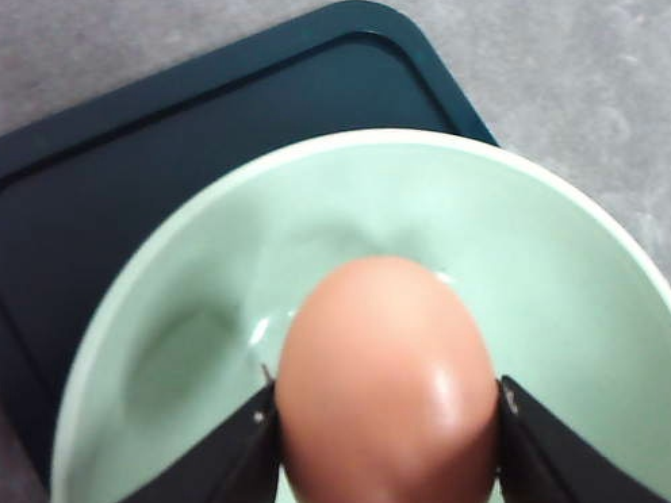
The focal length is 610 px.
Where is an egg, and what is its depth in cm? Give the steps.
Position in the image: (387, 387)
Endpoints: (279, 415), (497, 415)
Size in pixels = 497 − 279 = 218 px
Actual size ≈ 3.8 cm
Depth = focal length × actual size / size in pixels = 610 × 3.8 / 218 = 10.6 cm
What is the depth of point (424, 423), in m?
0.10
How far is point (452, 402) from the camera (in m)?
0.10
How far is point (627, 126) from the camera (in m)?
0.24
